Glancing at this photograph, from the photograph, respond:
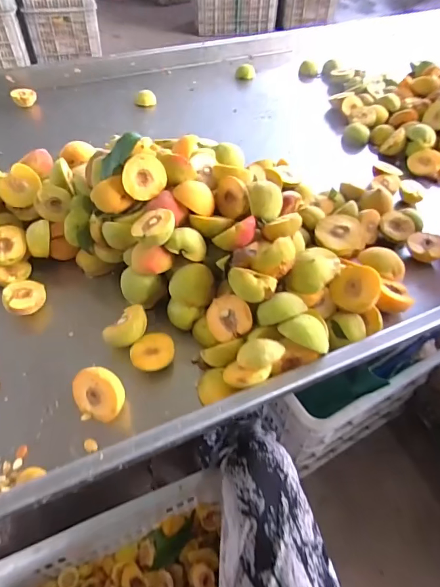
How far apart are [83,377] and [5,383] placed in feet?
0.386

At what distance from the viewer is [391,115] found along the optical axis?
0.978 m

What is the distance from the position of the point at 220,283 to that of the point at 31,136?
0.703 m

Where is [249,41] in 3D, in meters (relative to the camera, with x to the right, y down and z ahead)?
(0.094, -0.816, 1.292)

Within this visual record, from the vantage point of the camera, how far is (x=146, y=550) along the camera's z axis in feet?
1.900

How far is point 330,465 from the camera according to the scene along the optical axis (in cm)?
82.2

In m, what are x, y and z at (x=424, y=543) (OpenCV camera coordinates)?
(0.379, 0.465, 0.741)

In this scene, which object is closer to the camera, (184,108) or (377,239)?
(377,239)

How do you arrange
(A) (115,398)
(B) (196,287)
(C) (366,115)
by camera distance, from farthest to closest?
(C) (366,115) → (B) (196,287) → (A) (115,398)

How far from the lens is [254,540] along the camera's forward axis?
39.7 cm

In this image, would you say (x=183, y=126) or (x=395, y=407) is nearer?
(x=395, y=407)

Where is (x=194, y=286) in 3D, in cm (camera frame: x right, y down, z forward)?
(-3.4, -0.9, 53.1)

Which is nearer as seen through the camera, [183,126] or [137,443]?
[137,443]

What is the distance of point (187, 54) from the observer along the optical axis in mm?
1195

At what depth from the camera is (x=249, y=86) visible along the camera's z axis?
1.168 metres

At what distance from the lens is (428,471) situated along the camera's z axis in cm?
81.6

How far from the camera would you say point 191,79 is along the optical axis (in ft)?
3.799

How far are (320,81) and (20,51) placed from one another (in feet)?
5.621

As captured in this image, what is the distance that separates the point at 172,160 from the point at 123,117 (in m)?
0.572

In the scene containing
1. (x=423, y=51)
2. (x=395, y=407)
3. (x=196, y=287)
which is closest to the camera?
(x=196, y=287)

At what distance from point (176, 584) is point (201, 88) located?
1.139 metres

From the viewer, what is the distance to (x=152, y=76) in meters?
1.177

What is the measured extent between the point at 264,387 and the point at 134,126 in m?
0.830
